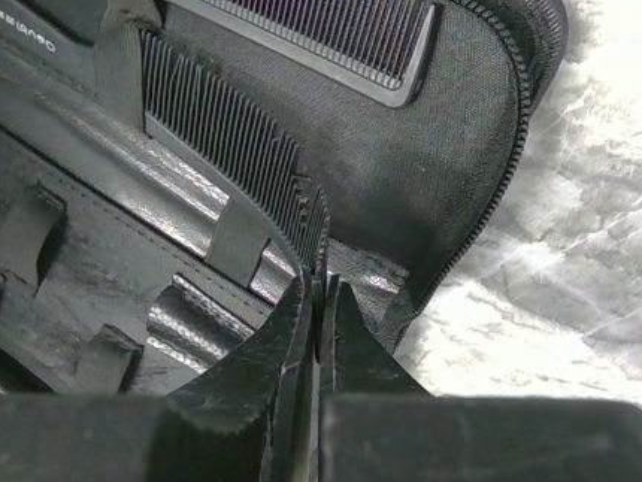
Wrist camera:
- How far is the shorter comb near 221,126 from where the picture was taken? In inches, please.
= 6.6
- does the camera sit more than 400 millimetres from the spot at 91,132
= no
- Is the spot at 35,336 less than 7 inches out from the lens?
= no
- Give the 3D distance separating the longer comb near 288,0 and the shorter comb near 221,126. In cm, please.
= 4.2
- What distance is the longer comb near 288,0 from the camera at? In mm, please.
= 142
